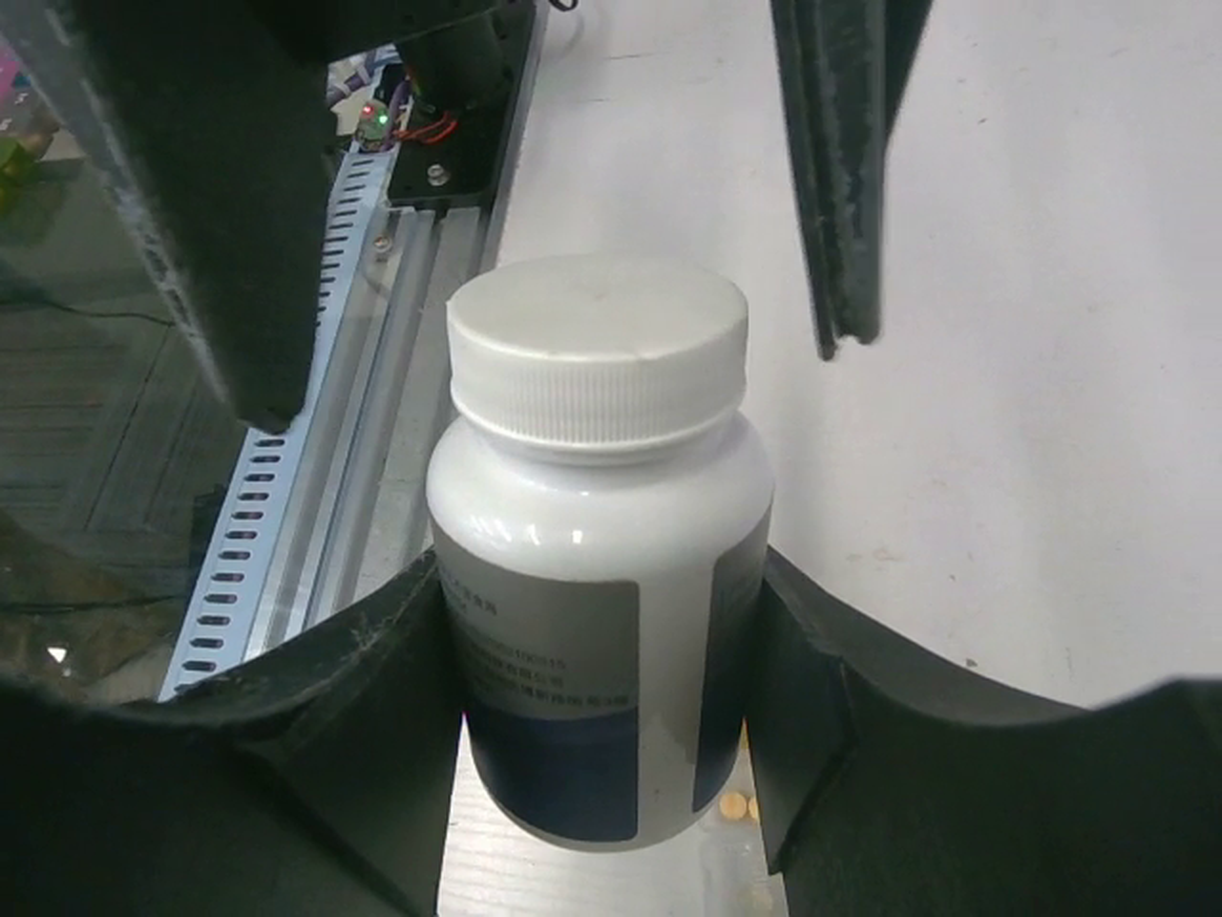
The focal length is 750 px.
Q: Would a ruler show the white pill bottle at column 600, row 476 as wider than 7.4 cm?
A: No.
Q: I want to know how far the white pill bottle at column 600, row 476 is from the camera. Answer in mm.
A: 92 mm.
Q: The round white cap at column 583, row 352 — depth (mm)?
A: 84 mm.
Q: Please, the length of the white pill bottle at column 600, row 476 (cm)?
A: 9.1 cm.
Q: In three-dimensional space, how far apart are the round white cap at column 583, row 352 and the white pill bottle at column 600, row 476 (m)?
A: 0.017 m.
